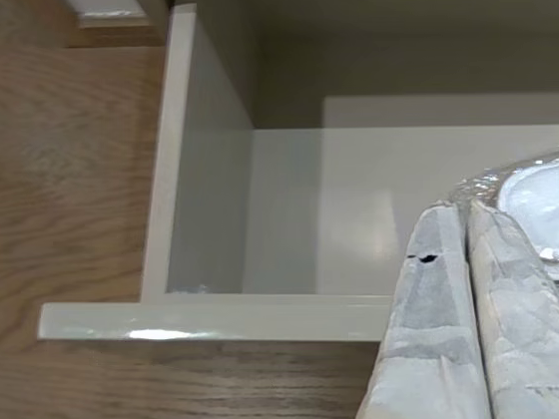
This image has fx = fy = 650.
viewer distance to the point at (389, 174) ... 56.0 cm.
the point at (108, 103) z distance from camera ... 113.3 cm.
range delta the point at (121, 115) minus the point at (298, 240) ... 55.8 cm.
the point at (8, 409) observed depth ... 100.2 cm.
greater camera distance (the point at (184, 45), the point at (391, 24)) ... The point at (391, 24).
